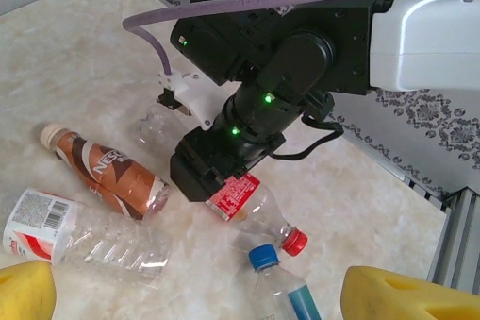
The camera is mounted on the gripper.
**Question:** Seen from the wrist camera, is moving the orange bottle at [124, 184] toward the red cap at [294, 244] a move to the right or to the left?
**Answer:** right

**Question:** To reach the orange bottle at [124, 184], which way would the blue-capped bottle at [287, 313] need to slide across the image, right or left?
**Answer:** left

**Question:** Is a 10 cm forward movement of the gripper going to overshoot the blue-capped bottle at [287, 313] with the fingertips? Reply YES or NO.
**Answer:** NO

